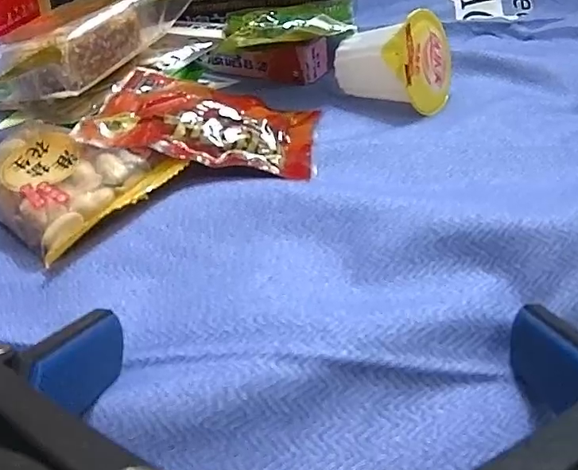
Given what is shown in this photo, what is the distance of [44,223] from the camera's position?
0.189 m

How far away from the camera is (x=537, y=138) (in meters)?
0.217

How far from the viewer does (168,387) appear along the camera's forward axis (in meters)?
0.135

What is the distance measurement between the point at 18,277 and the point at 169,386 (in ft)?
0.259

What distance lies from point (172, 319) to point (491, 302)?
0.283 ft

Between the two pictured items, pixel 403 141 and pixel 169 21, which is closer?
pixel 403 141

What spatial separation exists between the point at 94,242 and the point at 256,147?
0.231ft

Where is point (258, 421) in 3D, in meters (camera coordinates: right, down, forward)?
(-0.007, 0.043, 0.132)

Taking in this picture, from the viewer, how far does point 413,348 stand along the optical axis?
0.145 meters

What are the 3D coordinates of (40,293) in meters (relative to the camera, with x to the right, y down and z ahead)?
(-0.078, 0.020, 0.174)

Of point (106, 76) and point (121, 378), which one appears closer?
point (121, 378)

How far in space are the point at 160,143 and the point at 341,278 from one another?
0.293 feet

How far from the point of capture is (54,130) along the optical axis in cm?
22.4

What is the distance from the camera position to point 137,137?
0.215m

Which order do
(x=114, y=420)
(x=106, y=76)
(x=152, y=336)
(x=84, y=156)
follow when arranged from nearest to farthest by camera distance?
(x=114, y=420)
(x=152, y=336)
(x=84, y=156)
(x=106, y=76)

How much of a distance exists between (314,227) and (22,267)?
3.89 inches

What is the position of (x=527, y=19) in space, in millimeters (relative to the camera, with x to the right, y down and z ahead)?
(144, -128, 319)

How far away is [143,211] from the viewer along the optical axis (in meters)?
0.200

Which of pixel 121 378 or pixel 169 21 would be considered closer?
pixel 121 378

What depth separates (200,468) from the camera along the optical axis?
0.124 m

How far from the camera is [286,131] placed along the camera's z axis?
0.768 ft

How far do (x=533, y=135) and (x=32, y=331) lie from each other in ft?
0.636

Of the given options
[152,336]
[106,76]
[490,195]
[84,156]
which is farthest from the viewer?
[106,76]
